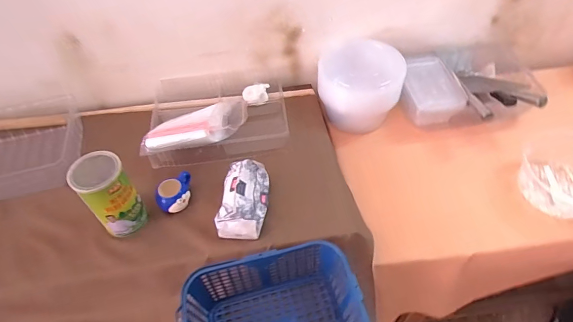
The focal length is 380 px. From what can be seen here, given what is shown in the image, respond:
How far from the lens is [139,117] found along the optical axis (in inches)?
46.48

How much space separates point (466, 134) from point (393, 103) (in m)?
0.214

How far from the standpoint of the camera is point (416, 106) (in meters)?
1.055

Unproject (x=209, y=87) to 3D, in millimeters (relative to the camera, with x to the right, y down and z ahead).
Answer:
(-236, -225, 1156)

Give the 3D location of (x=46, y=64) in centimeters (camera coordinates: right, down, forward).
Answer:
(-67.3, -27.2, 105.4)

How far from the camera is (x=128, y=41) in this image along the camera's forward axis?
1.057 metres

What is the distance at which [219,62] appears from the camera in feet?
3.688

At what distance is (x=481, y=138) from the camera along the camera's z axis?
1018mm

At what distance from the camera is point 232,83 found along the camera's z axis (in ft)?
3.799

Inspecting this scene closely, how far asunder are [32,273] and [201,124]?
50.7cm

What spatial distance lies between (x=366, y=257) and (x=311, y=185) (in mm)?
218

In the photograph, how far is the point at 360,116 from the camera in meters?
1.035

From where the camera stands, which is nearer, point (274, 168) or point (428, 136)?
point (274, 168)

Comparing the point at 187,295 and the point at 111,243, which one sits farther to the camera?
the point at 111,243

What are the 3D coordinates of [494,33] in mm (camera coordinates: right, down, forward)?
(654, -400, 1178)

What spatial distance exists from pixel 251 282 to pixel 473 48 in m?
1.008

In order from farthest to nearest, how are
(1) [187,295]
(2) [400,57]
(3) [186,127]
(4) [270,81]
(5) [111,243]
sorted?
(4) [270,81]
(2) [400,57]
(3) [186,127]
(5) [111,243]
(1) [187,295]

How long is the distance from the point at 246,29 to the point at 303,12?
0.163m

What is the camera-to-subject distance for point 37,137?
3.615 ft

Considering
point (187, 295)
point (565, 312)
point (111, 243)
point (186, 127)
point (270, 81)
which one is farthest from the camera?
point (565, 312)

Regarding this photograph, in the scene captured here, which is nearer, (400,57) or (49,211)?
(49,211)

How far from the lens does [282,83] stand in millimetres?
1150

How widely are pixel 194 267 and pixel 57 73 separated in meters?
0.692
